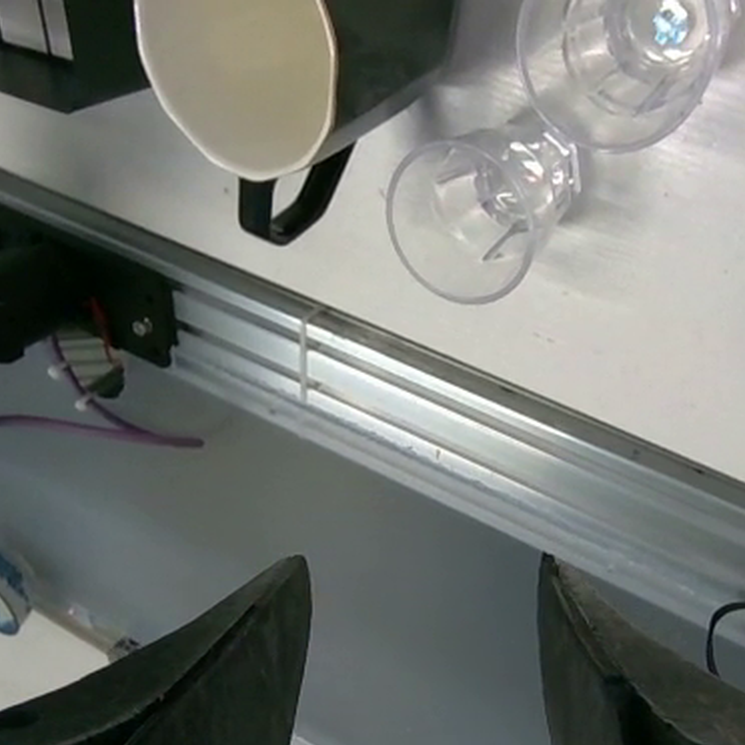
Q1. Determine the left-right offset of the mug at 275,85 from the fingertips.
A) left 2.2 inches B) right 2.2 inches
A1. A

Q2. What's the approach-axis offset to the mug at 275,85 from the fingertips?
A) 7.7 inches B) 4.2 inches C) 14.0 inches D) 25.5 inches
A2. A

